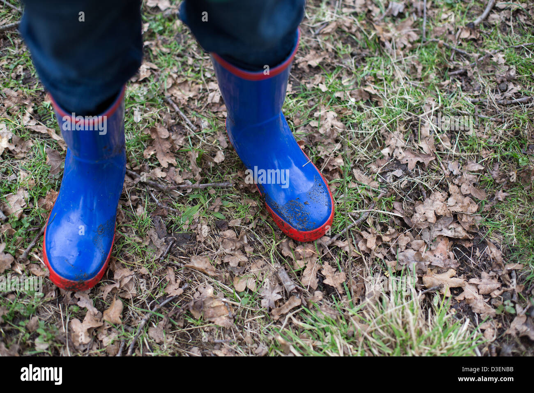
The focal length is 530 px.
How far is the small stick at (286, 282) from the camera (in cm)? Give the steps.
Endpoints: (279, 267), (294, 294)
Physical span ≈ 4.0 cm
Span in pixels = sqrt((294 - 279)^2 + (294 - 267)^2) = 31 px
Distance = focal length * physical span / span in pixels = 530 * 4.0 / 31 = 68.4 cm
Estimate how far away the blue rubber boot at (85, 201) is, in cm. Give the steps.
Endpoints: (124, 87), (63, 288)
Physical span ≈ 26.6 cm
Span in pixels = sqrt((124 - 63)^2 + (288 - 87)^2) = 210 px
Distance = focal length * physical span / span in pixels = 530 * 26.6 / 210 = 67.1 cm
